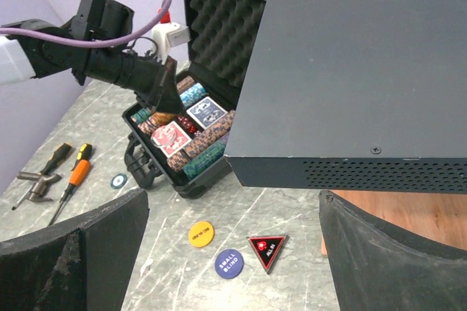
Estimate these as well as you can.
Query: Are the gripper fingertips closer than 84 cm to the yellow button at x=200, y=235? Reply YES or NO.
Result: YES.
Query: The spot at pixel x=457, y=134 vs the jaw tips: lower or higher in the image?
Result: Higher.
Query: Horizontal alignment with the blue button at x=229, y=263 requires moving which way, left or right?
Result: Left.
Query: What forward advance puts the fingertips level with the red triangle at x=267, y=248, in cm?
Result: ~11.0 cm.
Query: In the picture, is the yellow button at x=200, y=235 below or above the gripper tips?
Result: Below.
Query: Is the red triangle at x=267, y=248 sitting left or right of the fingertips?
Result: Right.
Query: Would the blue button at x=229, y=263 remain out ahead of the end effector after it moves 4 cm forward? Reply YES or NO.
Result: YES.
